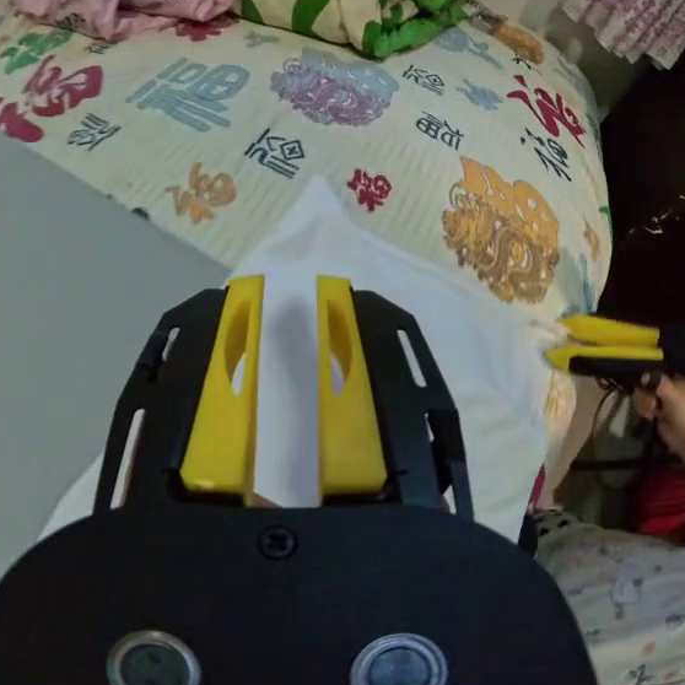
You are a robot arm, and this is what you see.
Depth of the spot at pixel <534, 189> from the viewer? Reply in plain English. That's 0.484m.
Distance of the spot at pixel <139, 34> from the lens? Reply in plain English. It's about 0.390m away.
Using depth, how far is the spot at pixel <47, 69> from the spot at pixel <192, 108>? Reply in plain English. Roughly 0.355m.
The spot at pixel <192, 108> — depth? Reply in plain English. Around 0.376m.
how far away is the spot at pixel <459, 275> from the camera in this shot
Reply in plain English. Around 0.412m.
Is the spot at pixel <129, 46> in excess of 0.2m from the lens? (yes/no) yes
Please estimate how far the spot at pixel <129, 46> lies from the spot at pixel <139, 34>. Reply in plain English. About 0.044m.
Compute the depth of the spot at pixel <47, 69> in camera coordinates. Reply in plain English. 0.329m from the camera.
